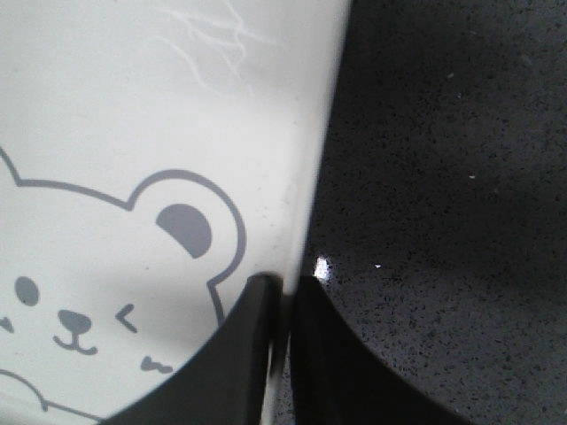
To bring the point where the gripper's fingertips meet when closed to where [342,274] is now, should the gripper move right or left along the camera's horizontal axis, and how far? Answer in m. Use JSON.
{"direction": "right", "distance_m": 0.033}

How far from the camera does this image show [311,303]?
98 millimetres

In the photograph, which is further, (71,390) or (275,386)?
(71,390)

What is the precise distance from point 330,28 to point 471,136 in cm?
13.0

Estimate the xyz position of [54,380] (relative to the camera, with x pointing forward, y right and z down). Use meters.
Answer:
(0.148, -0.076, 0.062)

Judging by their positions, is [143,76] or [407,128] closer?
[143,76]

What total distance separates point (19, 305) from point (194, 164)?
0.08 metres

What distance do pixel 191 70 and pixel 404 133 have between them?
153mm

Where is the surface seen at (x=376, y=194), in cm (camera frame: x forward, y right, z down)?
(24.3, 5.2, 0.0)

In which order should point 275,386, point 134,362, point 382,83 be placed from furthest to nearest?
point 382,83
point 134,362
point 275,386

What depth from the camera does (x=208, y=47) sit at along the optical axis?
0.11 m

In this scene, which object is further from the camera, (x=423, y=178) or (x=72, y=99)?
(x=423, y=178)

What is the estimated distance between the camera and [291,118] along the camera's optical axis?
0.11 meters

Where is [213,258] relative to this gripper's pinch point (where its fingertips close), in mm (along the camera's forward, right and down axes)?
(1, -19, -12)

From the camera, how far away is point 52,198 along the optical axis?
126mm

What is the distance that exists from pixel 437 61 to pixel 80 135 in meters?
0.18

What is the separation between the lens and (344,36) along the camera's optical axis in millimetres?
232

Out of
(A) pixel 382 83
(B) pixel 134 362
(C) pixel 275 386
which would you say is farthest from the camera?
(A) pixel 382 83

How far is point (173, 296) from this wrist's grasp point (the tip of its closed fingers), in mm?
32

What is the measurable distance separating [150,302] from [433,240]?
163 millimetres

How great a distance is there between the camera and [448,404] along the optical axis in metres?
0.25

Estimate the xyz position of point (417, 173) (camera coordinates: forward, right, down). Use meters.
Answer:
(0.237, 0.072, -0.012)

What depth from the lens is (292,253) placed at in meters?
0.12

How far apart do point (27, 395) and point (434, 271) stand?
0.19m

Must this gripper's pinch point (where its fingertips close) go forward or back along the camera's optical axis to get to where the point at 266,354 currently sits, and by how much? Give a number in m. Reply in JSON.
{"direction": "back", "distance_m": 0.042}

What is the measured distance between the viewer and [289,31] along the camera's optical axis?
0.12 meters

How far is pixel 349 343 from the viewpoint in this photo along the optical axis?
0.08 m
